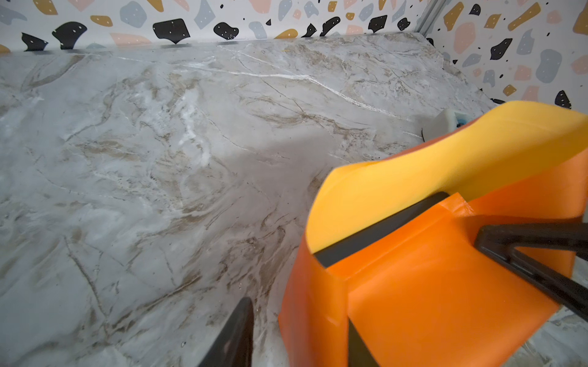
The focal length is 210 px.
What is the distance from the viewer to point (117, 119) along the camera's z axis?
0.901 feet

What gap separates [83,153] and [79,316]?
17.1 cm

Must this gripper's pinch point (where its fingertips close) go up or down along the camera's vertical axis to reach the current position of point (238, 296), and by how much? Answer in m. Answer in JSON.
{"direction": "down", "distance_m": 0.048}

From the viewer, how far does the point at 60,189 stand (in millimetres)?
222

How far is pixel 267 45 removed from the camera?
41.6 centimetres

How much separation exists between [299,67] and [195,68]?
18.7 centimetres

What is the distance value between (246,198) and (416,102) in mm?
390

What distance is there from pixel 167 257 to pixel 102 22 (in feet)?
1.276

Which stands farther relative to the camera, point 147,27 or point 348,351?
point 147,27

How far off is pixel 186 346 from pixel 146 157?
0.204m

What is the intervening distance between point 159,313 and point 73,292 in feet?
0.255

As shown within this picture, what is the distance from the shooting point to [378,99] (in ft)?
1.307

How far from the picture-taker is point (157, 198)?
23.6 cm

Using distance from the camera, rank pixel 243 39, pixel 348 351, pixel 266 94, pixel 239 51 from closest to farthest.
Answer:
pixel 348 351 < pixel 266 94 < pixel 239 51 < pixel 243 39

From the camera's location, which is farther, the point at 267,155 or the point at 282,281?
the point at 267,155

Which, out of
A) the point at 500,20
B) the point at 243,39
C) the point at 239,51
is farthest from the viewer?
the point at 500,20

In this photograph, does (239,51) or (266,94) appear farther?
(239,51)

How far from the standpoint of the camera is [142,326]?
0.183 meters

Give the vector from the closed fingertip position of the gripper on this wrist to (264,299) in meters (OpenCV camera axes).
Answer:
(-0.027, 0.053, 0.114)

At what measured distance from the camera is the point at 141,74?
12.59 inches

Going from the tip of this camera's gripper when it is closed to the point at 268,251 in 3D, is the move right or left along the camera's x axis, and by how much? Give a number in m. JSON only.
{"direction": "left", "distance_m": 0.025}

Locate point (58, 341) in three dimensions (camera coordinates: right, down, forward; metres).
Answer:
(-0.191, 0.116, 0.169)

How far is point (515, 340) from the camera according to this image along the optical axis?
14.2 cm

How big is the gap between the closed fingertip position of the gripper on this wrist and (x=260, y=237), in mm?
146

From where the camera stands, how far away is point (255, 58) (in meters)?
0.390

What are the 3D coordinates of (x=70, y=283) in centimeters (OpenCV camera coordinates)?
(-20.1, 7.8, 18.7)

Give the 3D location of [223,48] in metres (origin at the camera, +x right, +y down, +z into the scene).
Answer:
(-0.127, -0.253, 0.388)
